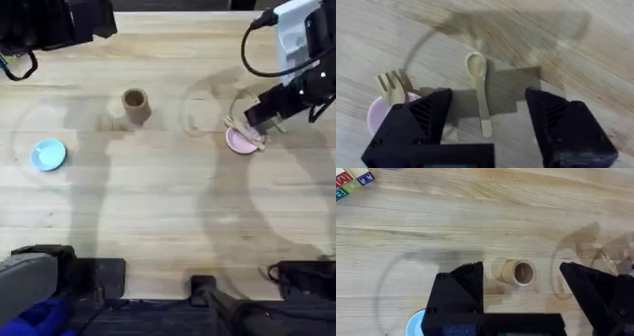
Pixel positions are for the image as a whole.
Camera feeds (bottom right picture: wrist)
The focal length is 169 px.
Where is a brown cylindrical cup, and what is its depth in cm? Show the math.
Location: (518, 273)
Opposite edges: (501, 273), (536, 273)
Size in pixels = 536 - 501 = 35 px
Actual size ~ 7.8 cm
Depth = focal length * actual size / size in pixels = 169 * 7.8 / 35 = 37.7 cm
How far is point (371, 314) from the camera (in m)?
0.340
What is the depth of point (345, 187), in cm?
33.4
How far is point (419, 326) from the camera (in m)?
0.352
